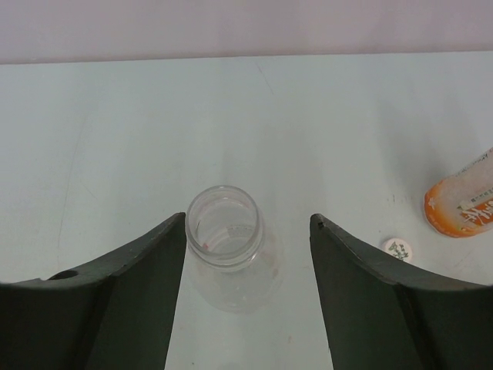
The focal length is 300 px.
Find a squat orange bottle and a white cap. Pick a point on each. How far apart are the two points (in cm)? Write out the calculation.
Squat orange bottle: pixel (459, 202), depth ≈ 28.5 cm
White cap: pixel (396, 247), depth ≈ 32.1 cm
Offset across the image ≈ 6.6 cm
Depth offset = 32.1 - 28.5 = 3.6 cm
Straight-line distance = √(offset across the image² + depth offset²) = √(6.6² + 3.6²) = 7.5 cm
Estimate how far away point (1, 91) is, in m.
0.428
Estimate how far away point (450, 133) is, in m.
0.390
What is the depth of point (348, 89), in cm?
42.1
